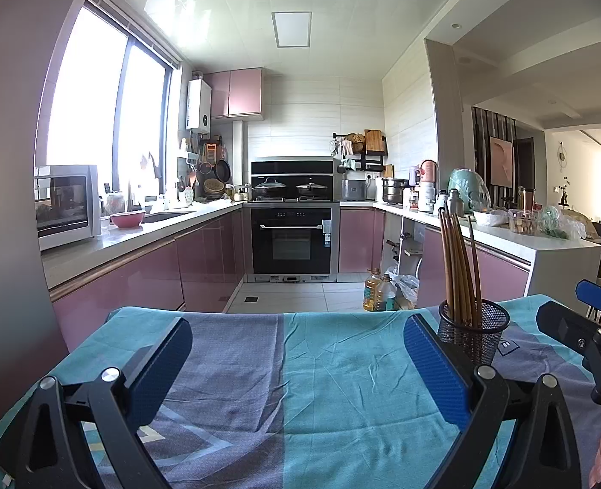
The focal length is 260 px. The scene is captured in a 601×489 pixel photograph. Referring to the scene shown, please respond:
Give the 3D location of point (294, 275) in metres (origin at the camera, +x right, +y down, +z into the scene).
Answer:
(-0.060, 0.303, 2.578)

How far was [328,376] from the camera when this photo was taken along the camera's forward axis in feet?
0.96

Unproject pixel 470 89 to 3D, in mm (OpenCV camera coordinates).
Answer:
(2126, -1926, 2345)

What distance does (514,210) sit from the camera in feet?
2.82

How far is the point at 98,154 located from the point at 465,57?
10.443ft

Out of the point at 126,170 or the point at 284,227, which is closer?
the point at 126,170

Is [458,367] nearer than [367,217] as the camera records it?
Yes

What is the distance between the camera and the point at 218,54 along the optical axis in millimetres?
1957

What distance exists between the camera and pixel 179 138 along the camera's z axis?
210.9 centimetres

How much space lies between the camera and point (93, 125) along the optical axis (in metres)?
1.10

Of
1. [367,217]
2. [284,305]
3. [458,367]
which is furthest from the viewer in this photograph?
[367,217]

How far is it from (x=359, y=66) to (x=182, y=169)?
2122 millimetres

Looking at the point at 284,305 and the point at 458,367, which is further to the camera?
the point at 284,305

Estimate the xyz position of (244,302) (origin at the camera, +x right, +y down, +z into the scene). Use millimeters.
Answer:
(-471, 490, 2142)

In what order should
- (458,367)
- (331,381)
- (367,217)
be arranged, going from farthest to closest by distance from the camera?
(367,217) > (331,381) > (458,367)

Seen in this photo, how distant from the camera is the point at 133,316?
0.39 metres

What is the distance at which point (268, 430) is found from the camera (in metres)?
0.21

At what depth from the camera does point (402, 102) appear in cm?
216.1

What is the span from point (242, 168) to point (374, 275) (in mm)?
1880

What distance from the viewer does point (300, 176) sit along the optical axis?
8.919ft

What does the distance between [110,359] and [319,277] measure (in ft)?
7.75

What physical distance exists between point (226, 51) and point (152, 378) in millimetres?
2712

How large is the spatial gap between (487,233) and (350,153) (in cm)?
220.4
